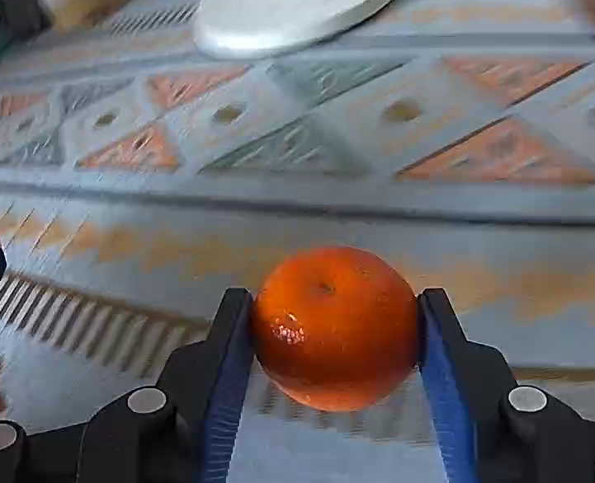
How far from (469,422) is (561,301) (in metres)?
0.103

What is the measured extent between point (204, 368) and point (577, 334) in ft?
0.400

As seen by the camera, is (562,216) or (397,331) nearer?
(397,331)

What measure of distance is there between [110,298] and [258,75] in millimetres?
162

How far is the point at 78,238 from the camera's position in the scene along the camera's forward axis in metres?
0.253

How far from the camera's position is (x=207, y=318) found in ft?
0.651

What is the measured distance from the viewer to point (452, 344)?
0.095 metres

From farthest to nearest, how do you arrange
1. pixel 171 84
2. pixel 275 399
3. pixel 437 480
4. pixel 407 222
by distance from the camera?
pixel 171 84 → pixel 407 222 → pixel 275 399 → pixel 437 480

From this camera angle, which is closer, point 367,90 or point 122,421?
point 122,421

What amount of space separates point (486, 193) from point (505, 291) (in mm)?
47

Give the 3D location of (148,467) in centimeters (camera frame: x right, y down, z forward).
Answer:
(-2.3, 3.5, 7.1)

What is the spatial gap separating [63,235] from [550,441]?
0.841ft

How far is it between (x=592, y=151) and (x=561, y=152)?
0.046 feet

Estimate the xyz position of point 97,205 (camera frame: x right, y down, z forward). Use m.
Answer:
(-0.110, -0.017, 0.265)

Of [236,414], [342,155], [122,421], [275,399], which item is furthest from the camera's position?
[342,155]

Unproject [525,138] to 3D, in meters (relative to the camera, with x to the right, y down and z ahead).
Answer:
(0.101, -0.044, 0.205)

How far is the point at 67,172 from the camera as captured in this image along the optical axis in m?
0.298

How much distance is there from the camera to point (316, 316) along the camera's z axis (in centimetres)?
10.8

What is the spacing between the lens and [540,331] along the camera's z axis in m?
0.153

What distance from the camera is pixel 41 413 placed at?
0.627ft

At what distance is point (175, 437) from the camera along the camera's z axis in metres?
0.078

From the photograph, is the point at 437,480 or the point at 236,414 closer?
the point at 236,414

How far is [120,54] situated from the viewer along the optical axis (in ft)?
1.272
